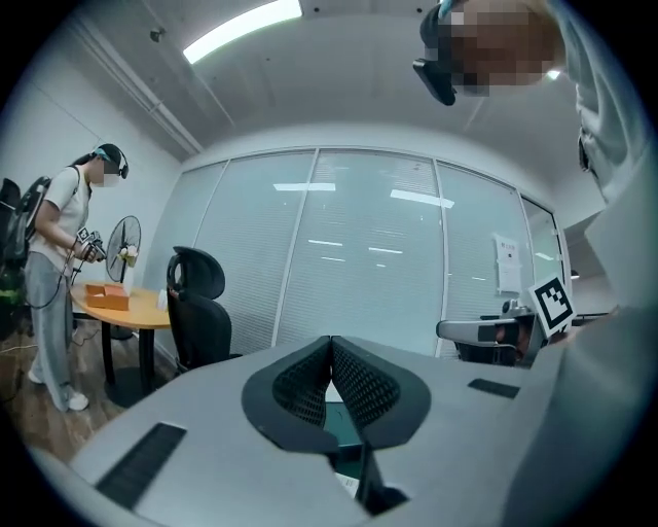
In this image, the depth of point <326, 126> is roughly 58.7in.
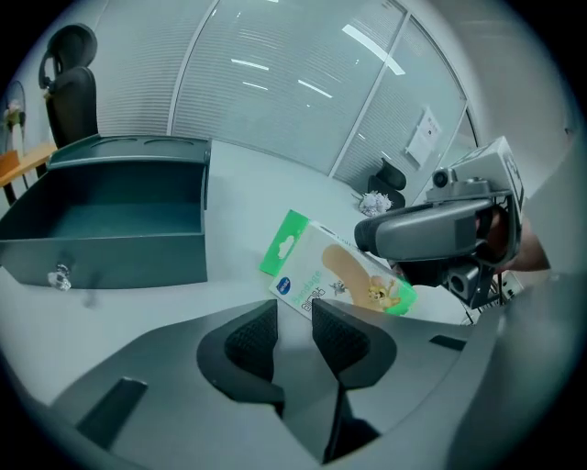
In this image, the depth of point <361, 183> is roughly 44.2in.
